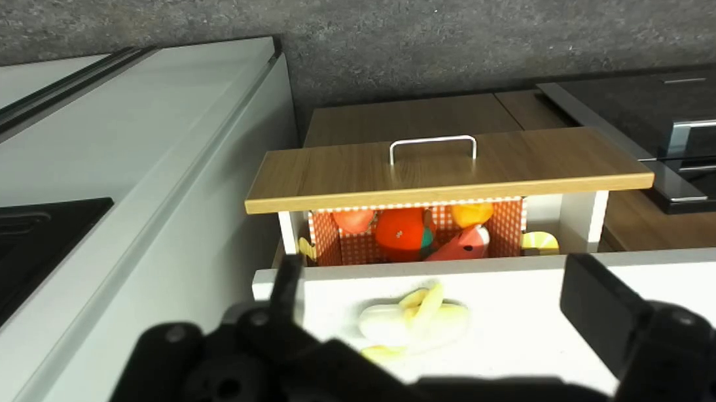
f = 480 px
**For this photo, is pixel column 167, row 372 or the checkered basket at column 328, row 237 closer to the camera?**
Pixel column 167, row 372, by the look of it.

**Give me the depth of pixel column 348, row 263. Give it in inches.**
Approximately 28.1 in.

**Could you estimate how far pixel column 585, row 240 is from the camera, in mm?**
Somewhere near 596 mm.

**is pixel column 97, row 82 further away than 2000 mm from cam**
No.

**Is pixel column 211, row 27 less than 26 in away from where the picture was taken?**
No.

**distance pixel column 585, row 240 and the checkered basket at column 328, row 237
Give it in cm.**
Around 32.3 cm, point to point.

